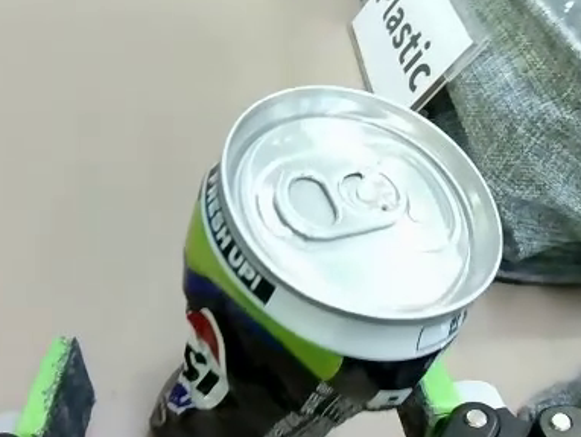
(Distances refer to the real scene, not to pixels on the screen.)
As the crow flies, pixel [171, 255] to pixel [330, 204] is 14.5 cm.
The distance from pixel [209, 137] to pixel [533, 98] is 15.6 cm.
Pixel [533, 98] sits 21.6 cm from the camera.
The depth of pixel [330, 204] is 9.5 cm.
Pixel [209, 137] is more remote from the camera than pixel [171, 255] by 4.5 cm.
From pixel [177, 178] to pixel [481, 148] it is 14.2 cm.
